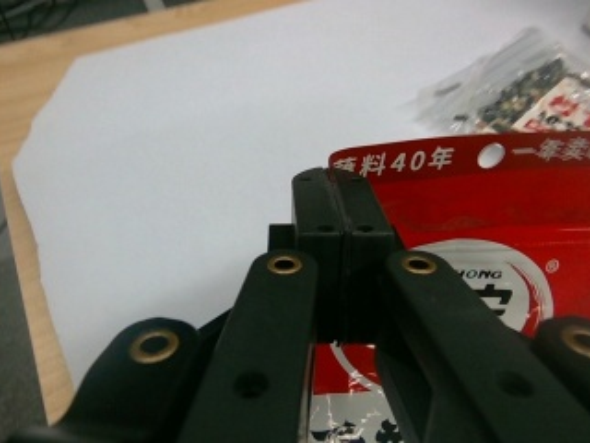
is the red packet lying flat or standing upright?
it's lying flat on the table.

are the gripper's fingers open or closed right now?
closed, tips together

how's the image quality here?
it's a bit soft and grainy, but the main things are still easy to make out.

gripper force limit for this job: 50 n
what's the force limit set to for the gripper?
50 n

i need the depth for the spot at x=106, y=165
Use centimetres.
29.5 cm or so.

